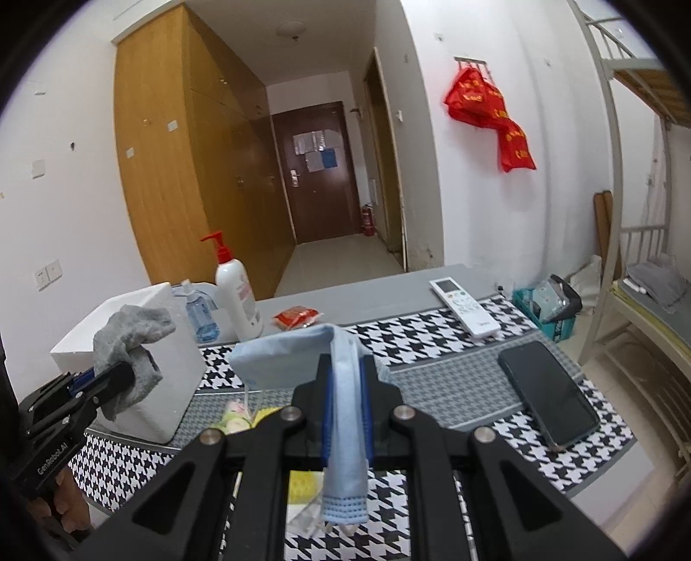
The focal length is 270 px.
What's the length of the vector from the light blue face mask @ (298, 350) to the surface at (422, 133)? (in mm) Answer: Looks like 1476 mm.
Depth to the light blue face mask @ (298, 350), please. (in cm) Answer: About 13.6 cm from the camera.
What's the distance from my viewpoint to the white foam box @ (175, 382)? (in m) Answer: Around 0.302 m.
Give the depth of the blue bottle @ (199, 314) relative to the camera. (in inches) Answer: Looks like 17.8 in.
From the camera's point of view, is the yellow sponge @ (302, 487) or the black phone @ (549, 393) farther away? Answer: It would be the black phone.
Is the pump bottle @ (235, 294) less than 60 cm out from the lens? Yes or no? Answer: yes
